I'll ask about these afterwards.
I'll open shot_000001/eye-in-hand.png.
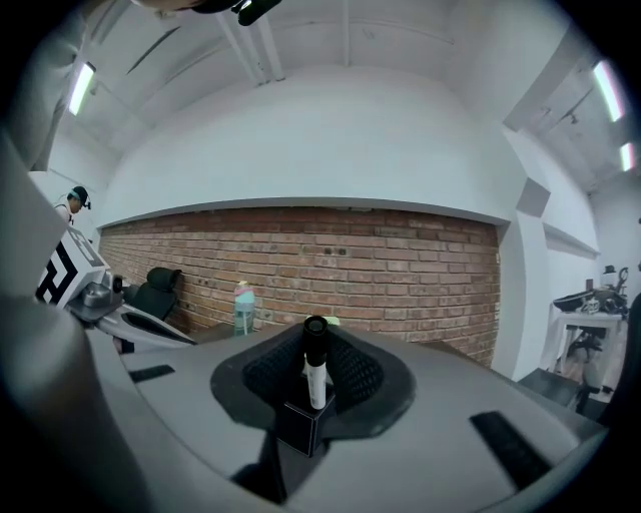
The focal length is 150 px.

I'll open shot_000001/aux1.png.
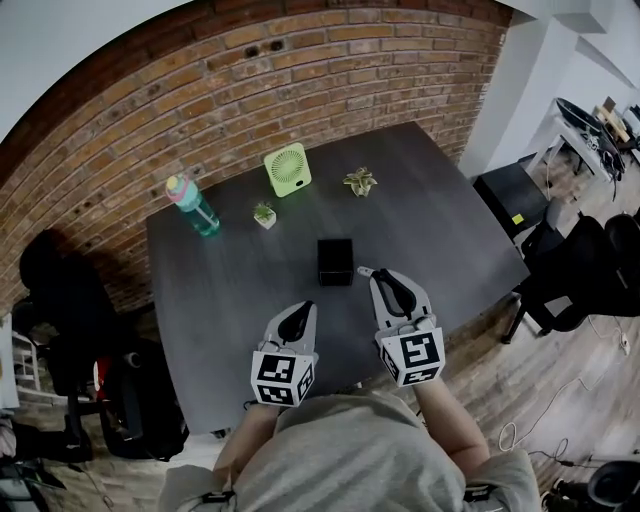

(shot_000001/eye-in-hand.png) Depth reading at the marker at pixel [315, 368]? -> Approximately 11 centimetres.
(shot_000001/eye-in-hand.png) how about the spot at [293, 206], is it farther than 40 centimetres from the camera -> yes
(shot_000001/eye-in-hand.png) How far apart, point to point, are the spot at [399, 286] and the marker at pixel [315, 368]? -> ~70 centimetres
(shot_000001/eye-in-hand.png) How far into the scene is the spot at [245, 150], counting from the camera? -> I'd estimate 77 centimetres.
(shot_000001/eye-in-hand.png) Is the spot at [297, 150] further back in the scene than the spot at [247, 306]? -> yes
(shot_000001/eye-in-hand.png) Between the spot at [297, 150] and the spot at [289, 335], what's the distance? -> I'd say 88 centimetres.
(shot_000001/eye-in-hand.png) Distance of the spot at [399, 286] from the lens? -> Approximately 69 centimetres.
